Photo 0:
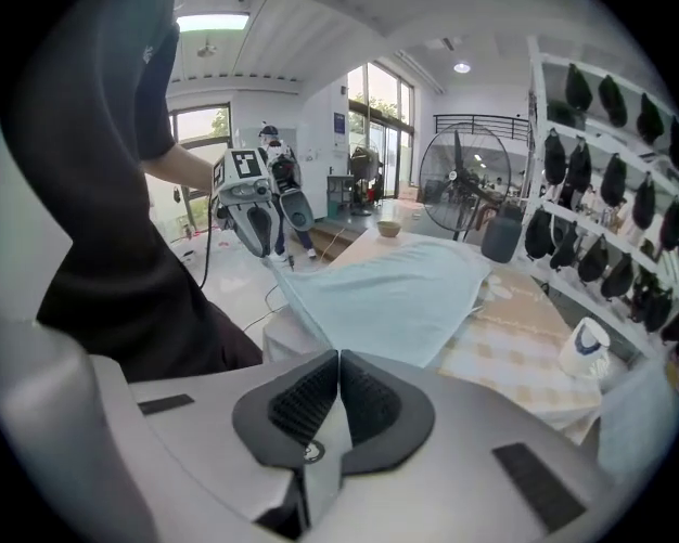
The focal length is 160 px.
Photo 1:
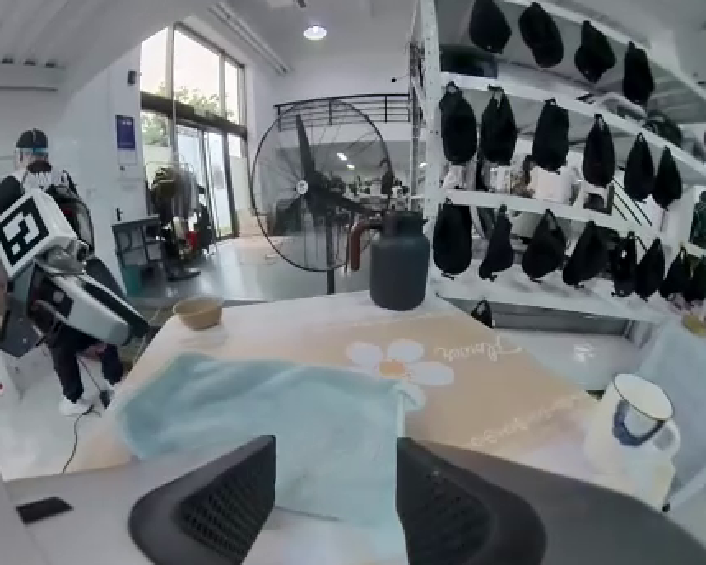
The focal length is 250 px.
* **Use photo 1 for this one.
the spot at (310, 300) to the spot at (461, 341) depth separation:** 0.2 m
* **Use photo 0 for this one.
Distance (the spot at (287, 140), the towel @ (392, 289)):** 3.1 m
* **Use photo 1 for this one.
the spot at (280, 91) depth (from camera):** 5.8 m
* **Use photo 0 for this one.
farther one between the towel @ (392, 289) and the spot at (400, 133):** the spot at (400, 133)
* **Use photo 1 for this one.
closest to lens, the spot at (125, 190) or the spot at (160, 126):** the spot at (125, 190)
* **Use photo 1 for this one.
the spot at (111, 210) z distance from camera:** 2.2 m
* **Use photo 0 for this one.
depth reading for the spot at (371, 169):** 3.5 m
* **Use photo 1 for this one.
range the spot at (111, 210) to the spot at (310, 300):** 3.3 m
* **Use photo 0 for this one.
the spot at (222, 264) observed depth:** 2.2 m
